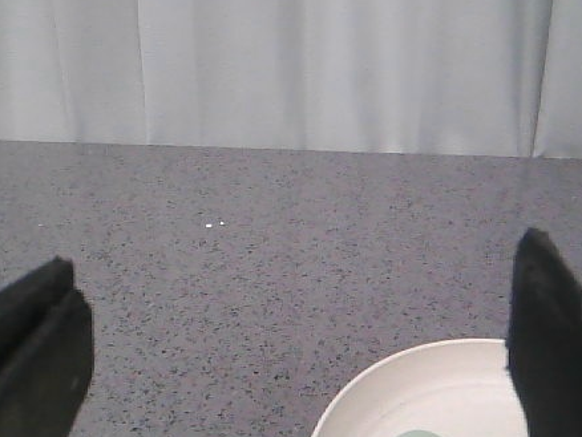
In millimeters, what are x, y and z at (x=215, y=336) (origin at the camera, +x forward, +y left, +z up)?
(463, 52, -82)

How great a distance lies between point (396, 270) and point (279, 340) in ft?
0.43

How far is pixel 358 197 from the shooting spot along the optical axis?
0.66 metres

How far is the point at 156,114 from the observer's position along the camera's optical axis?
75.7 cm

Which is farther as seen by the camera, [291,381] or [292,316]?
[292,316]

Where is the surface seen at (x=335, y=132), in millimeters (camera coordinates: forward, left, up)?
(760, -52, 102)

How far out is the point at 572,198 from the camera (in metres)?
0.66

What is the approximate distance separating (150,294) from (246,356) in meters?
0.10

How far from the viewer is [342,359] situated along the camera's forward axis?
44.2cm

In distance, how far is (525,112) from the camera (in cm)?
73.2

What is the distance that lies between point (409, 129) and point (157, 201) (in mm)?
302

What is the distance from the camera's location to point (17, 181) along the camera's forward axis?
0.69m

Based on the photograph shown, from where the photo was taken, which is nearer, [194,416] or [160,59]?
[194,416]

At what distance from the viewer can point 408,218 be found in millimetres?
616

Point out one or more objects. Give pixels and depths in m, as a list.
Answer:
- plate (356, 436): 0.368 m

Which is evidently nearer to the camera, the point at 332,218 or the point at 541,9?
the point at 332,218

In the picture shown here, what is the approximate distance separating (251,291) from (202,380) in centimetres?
10.1

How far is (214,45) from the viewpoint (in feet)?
2.34
